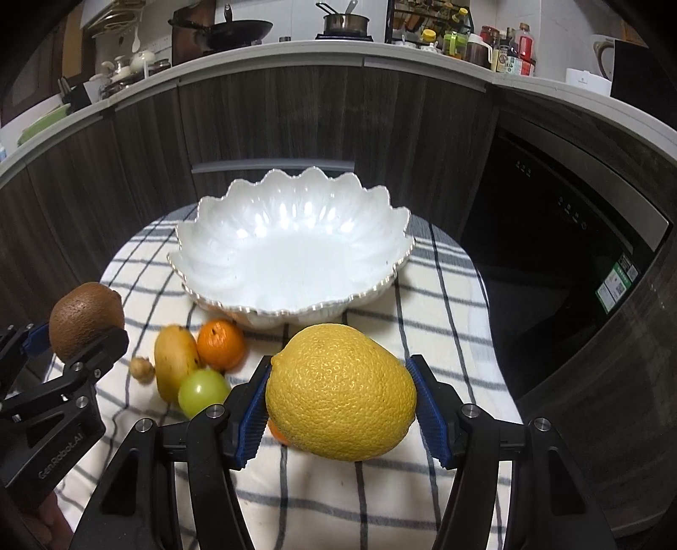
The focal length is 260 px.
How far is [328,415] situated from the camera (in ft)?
0.252

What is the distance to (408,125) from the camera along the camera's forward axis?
0.633 m

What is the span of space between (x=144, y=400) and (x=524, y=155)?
797mm

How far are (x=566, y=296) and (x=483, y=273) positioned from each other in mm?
365

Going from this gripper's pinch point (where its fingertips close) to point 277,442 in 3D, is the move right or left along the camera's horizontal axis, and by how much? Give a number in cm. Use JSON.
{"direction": "left", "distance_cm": 5.5}

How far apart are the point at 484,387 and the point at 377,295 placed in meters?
0.146

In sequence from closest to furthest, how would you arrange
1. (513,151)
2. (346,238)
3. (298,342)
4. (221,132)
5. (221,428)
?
(221,428) → (298,342) → (346,238) → (513,151) → (221,132)

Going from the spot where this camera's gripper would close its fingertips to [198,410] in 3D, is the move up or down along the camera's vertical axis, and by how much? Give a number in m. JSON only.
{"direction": "down", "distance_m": 0.053}

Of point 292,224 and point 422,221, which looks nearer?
point 292,224

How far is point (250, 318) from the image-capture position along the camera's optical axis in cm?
20.0

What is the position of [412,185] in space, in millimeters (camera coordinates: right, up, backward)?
(228, 342, -778)

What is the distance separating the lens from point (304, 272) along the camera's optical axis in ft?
1.043

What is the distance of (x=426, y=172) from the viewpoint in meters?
0.736

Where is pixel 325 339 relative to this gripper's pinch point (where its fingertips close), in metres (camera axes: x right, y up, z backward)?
(-0.007, 0.019, 0.035)

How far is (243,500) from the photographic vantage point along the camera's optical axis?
144mm

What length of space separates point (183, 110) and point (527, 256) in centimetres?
108.1

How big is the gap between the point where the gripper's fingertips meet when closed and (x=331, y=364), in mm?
45

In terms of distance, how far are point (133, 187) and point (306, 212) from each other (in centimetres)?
99.6

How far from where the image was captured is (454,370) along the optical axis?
0.238 meters

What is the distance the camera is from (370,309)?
0.290 meters

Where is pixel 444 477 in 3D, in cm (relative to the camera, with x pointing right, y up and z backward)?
(8.5, -15.5, -16.5)

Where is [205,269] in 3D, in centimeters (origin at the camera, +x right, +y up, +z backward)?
(-16.7, 2.7, -28.7)

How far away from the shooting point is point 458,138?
0.633m

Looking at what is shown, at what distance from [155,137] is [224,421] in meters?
1.057

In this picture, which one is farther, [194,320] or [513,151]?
[513,151]

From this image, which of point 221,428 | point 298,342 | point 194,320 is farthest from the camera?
point 194,320
